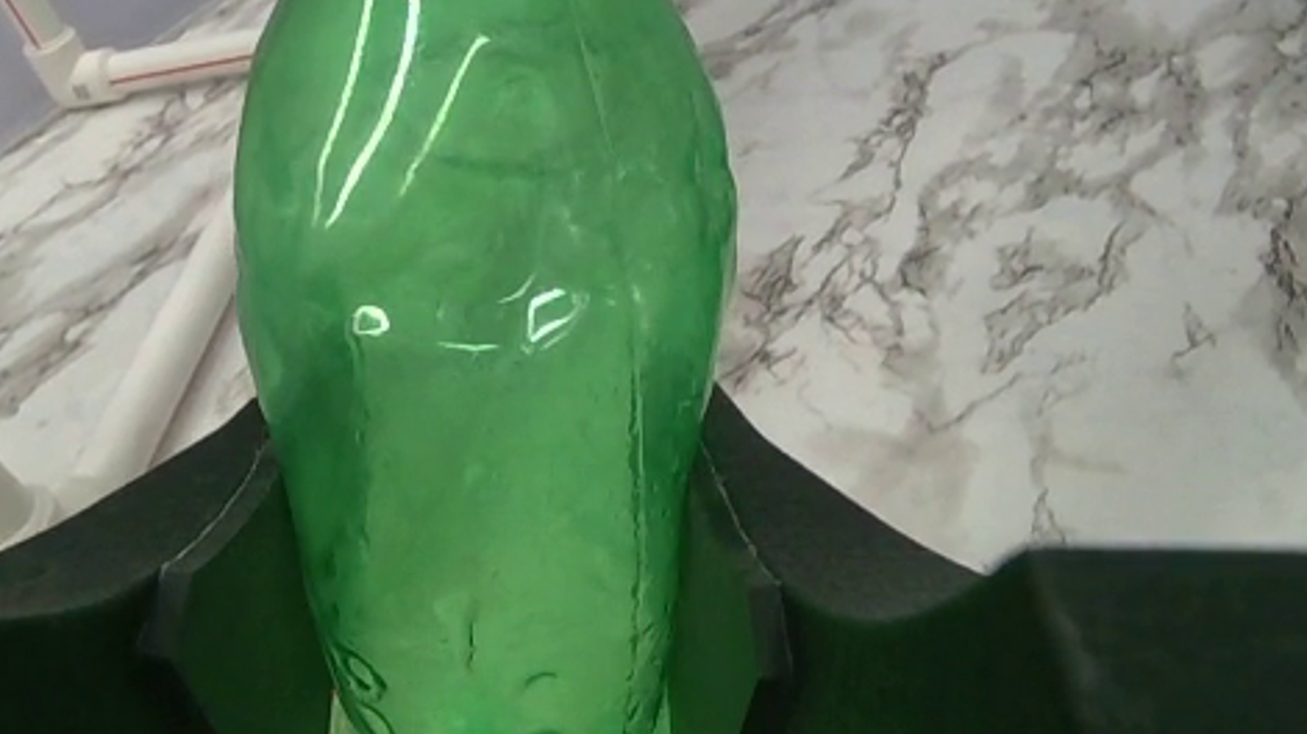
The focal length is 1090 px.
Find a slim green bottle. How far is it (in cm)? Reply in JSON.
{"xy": [485, 251], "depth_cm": 9.3}
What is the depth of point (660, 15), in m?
0.105
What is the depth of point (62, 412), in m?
0.478
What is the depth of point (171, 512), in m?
0.086
